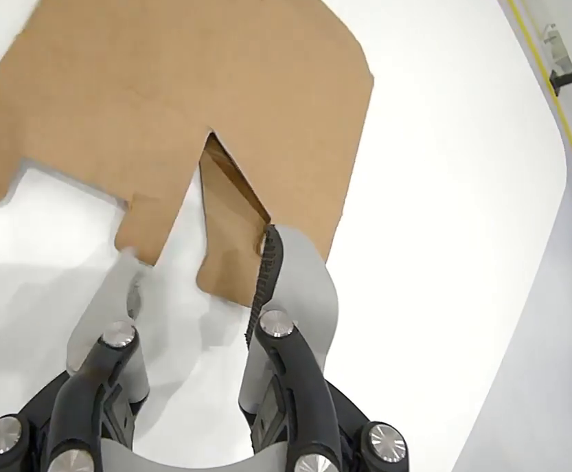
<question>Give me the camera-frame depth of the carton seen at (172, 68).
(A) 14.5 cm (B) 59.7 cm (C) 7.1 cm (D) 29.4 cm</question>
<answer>A</answer>
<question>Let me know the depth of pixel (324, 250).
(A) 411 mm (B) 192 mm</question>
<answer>B</answer>
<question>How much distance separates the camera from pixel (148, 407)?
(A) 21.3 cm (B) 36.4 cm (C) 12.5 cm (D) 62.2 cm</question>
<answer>C</answer>
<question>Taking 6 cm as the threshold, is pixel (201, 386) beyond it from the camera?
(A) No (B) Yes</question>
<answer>B</answer>
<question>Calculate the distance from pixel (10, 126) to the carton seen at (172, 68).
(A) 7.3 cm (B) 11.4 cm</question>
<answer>A</answer>
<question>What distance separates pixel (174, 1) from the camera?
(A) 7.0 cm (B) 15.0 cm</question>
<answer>B</answer>
